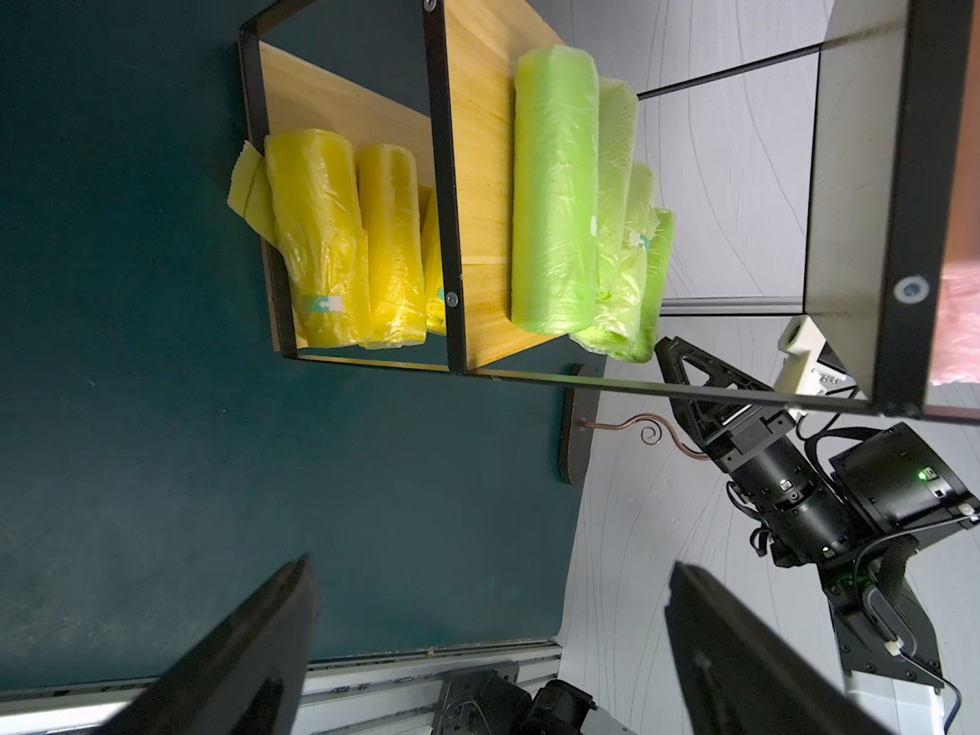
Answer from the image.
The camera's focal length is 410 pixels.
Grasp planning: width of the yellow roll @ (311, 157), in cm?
5.3 cm or so.

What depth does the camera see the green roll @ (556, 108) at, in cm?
Approximately 21.0 cm.

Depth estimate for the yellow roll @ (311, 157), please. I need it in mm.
Around 251 mm.

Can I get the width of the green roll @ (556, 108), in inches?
That'd be about 1.8 in.

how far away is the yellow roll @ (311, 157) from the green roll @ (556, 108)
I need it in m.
Best guess: 0.149 m.

